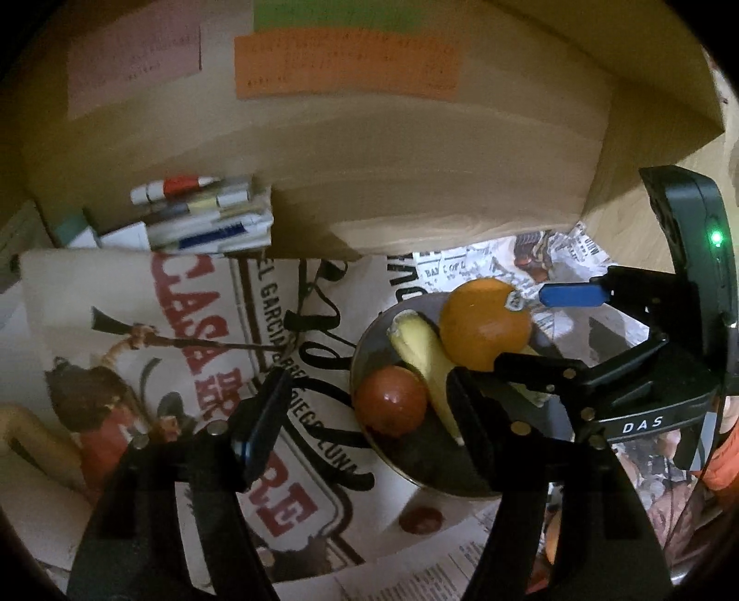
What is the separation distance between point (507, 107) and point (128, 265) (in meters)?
0.37

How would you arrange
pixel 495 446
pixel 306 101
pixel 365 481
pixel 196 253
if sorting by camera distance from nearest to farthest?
pixel 495 446
pixel 196 253
pixel 365 481
pixel 306 101

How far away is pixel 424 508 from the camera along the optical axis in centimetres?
13.7

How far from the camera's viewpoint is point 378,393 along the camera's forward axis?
0.17 m

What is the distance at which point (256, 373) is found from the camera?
0.640 feet

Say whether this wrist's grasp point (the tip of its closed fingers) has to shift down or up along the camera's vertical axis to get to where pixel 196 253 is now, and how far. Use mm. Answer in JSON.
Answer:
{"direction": "up", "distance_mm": 60}

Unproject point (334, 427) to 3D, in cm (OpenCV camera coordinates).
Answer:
(-2.5, 9.2, 18.6)

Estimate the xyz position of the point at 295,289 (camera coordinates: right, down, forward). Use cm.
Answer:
(-5.2, -0.6, 19.7)

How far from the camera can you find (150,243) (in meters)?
0.13

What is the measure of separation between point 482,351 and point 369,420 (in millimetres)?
83

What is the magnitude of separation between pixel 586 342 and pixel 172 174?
1.509 ft

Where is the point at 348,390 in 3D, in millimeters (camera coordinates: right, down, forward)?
(-17, 72, 212)

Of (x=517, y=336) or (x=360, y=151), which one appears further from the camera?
(x=360, y=151)

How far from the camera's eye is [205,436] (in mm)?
66

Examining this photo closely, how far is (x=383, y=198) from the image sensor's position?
28.3 centimetres

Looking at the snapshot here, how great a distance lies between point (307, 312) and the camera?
9.02 inches

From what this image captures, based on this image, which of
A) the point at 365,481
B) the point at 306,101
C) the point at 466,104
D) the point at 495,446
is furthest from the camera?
the point at 466,104

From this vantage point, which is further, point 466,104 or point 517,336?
point 466,104

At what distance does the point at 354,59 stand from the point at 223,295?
21.6 cm

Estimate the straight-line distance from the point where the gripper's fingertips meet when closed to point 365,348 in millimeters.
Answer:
92

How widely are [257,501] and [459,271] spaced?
332mm

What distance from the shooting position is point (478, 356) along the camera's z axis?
0.557 feet

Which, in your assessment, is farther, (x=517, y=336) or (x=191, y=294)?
(x=517, y=336)

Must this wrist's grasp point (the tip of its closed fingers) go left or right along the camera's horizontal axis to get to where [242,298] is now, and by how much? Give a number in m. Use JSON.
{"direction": "left", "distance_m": 0.079}

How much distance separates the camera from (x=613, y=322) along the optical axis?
0.913ft

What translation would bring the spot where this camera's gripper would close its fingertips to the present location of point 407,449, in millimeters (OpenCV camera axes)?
(25, 63, 33)

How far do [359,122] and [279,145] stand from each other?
0.243ft
